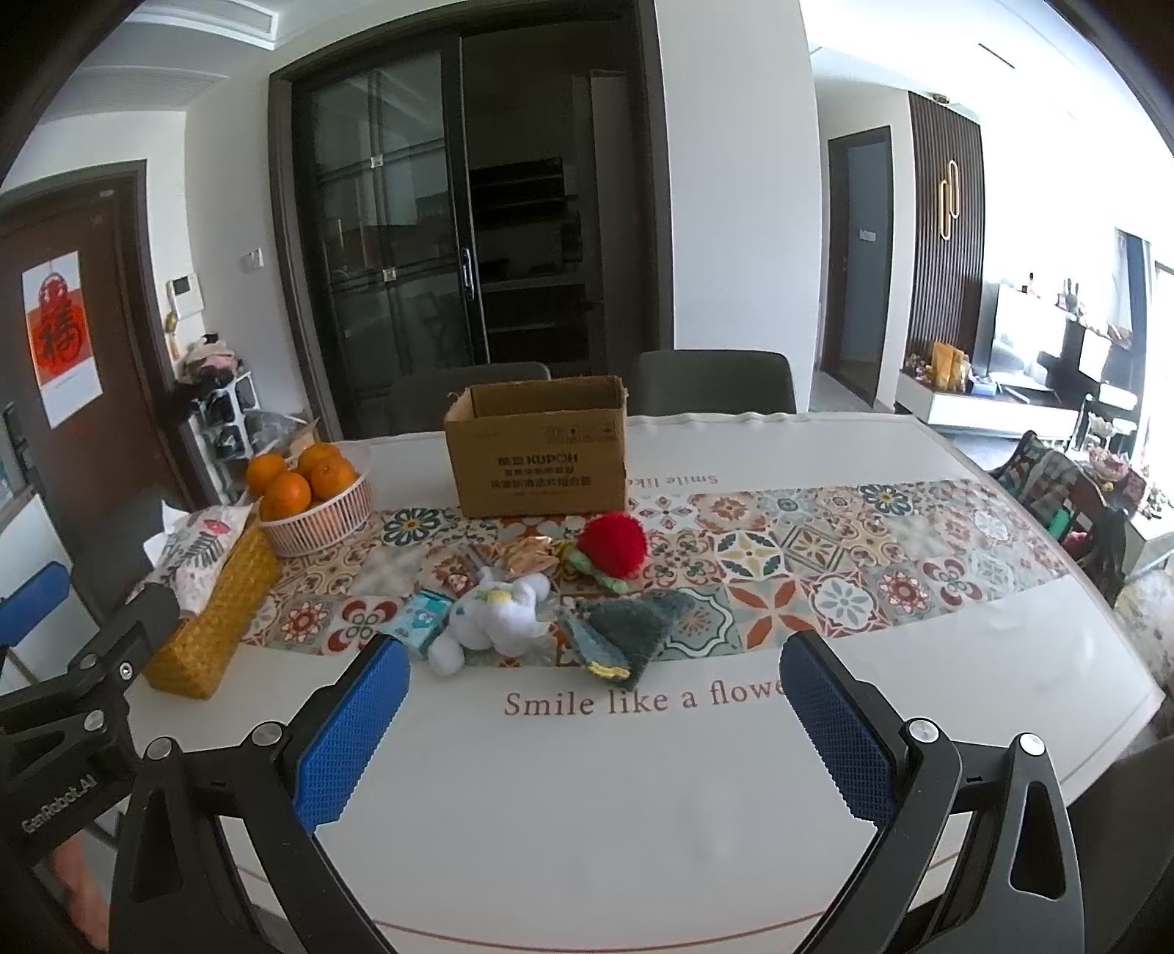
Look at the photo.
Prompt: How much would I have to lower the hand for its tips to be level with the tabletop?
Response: 255 mm

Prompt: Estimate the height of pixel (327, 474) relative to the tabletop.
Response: 106 mm

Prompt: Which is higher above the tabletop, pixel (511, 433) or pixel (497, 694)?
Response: Pixel (511, 433)

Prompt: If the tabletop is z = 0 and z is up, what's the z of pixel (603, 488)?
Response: 45 mm

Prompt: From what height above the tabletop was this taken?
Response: 357 mm

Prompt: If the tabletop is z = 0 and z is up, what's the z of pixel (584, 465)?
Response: 82 mm

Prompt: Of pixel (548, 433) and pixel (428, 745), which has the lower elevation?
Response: Pixel (428, 745)

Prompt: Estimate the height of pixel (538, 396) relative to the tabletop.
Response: 128 mm

